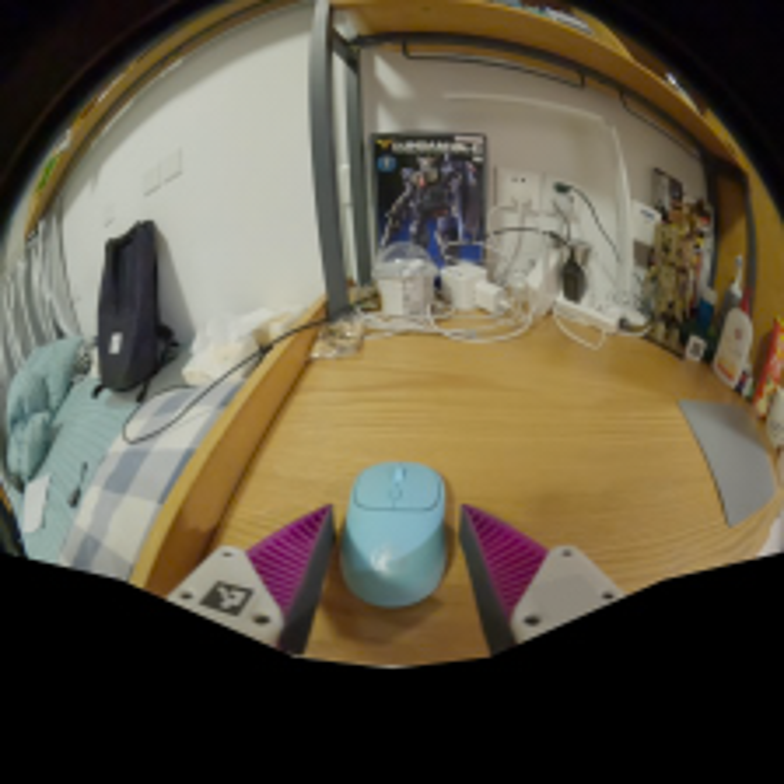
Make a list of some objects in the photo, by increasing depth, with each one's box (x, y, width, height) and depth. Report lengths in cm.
- Gundam model kit box: [371, 133, 115, 133], 41.8 cm
- white power strip: [553, 294, 67, 38], 43.2 cm
- white power adapter: [476, 280, 28, 35], 43.7 cm
- white wall socket: [542, 175, 42, 49], 44.3 cm
- white wall socket: [497, 168, 45, 42], 44.7 cm
- white power adapter: [441, 262, 45, 50], 45.3 cm

